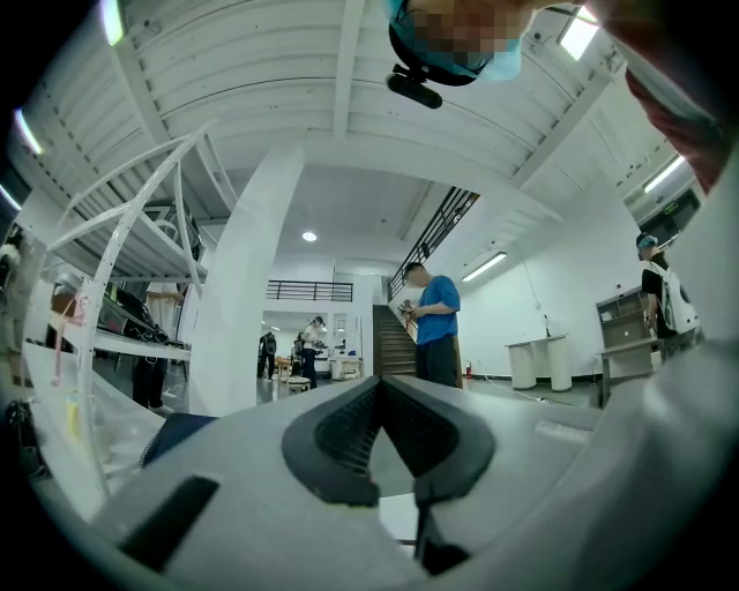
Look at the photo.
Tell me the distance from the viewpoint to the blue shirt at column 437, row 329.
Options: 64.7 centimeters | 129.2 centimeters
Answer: 129.2 centimeters
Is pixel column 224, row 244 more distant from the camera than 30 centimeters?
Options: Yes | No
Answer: Yes
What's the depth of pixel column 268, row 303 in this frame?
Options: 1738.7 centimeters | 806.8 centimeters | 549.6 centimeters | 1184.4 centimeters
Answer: 549.6 centimeters
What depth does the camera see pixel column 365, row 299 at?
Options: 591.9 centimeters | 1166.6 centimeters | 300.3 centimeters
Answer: 300.3 centimeters
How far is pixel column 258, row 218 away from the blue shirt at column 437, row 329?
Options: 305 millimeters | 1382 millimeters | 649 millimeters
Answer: 1382 millimeters
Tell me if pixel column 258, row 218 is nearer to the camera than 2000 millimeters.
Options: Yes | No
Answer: Yes
